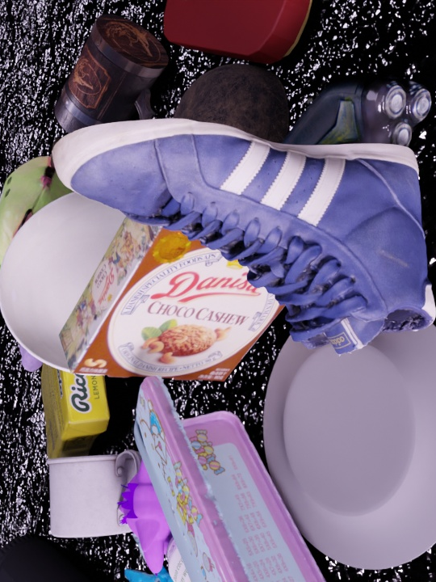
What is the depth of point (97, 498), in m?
0.631
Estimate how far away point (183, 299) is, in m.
0.522
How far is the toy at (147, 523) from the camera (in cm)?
58.7
